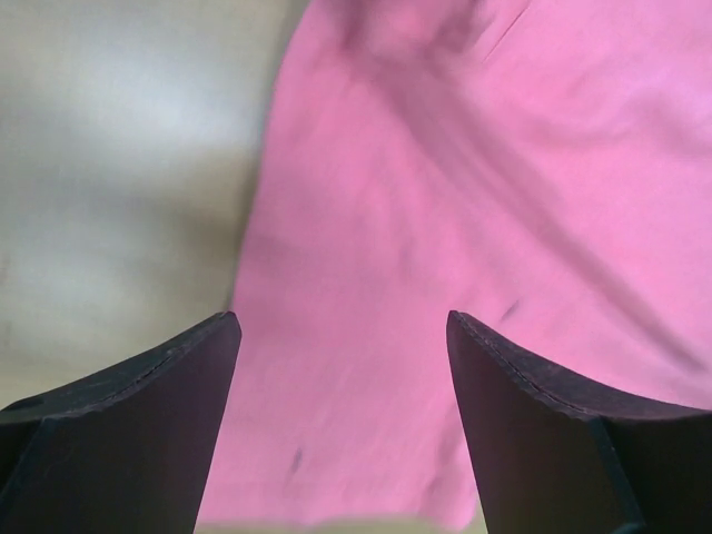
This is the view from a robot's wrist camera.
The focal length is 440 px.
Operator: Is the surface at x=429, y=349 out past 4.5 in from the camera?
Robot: yes
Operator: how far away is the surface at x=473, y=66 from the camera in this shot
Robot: ~8.6 in
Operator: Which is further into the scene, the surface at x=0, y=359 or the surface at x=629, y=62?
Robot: the surface at x=629, y=62
